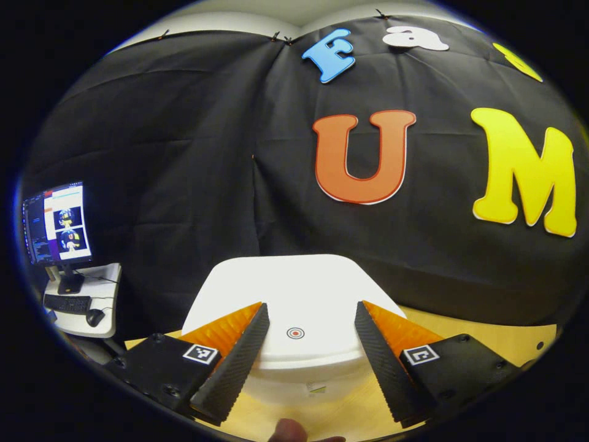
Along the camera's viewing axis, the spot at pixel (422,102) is 33.8 centimetres out.
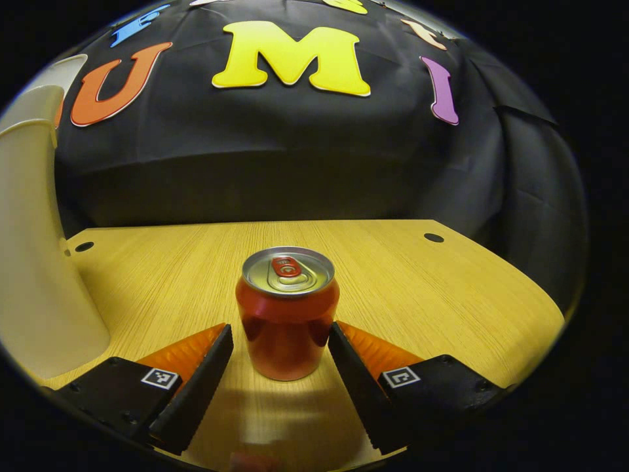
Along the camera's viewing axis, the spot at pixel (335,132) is 40.0 centimetres out.
